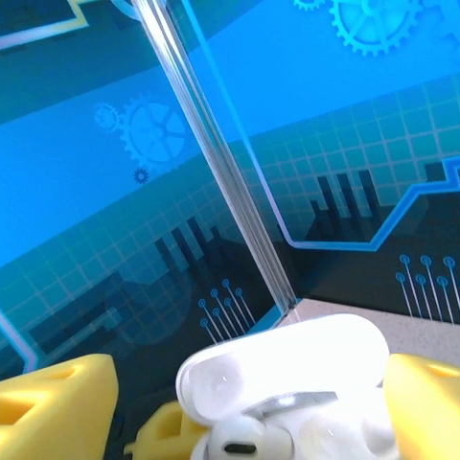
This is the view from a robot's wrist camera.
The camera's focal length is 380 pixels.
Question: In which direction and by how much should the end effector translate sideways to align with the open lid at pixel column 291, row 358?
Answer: Right 1.2cm

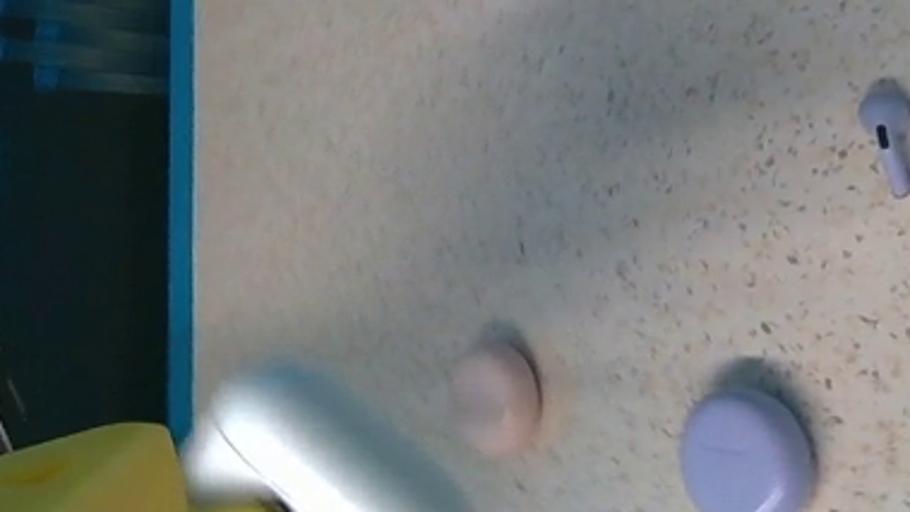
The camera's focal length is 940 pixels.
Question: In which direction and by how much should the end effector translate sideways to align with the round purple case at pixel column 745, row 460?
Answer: Right 5.5cm

